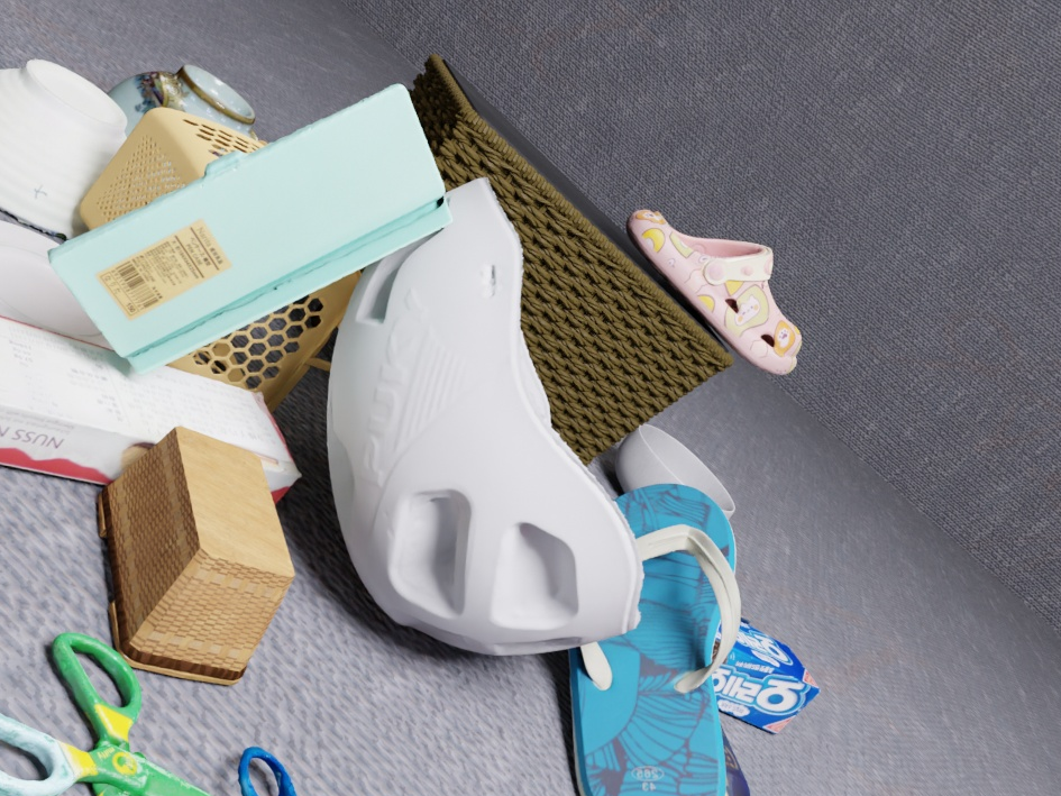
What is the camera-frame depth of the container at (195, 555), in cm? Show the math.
Edges: (195, 431), (195, 681)
Actual span parallel to the image plane ≈ 11.7 cm
Span in pixels = 681 - 431 = 250 px
Focal length ≈ 1030 px
Depth = focal length × actual span / span in pixels = 1030 × 11.7 / 250 = 48.2 cm
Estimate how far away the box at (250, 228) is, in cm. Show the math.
Edges: (88, 315), (429, 144)
Actual span parallel to the image plane ≈ 19.7 cm
Span in pixels = √((429 - 88)² + (315 - 144)²) = 381 px
Depth = focal length × actual span / span in pixels = 1030 × 19.7 / 381 = 53.3 cm
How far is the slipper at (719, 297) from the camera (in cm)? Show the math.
Edges: (639, 209), (791, 371)
Actual span parallel to the image plane ≈ 19.1 cm
Span in pixels = √((791 - 639)² + (371 - 209)²) = 222 px
Depth = focal length × actual span / span in pixels = 1030 × 19.1 / 222 = 88.6 cm
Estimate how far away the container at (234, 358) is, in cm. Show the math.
Edges: (134, 127), (305, 372)
Actual span parallel to the image plane ≈ 20.2 cm
Span in pixels = √((305 - 134)² + (372 - 127)²) = 299 px
Depth = focal length × actual span / span in pixels = 1030 × 20.2 / 299 = 69.6 cm
